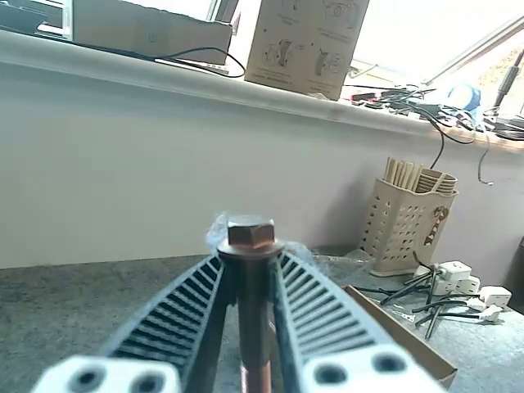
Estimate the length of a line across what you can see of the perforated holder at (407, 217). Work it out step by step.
Real span ≈ 14.2 cm
Edge pixels: (364, 221), (438, 238)
Apparent span = √((438 − 364)² + (238 − 221)²) = 76 px
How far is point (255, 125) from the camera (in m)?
0.550
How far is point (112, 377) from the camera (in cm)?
7.2
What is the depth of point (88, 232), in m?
0.485
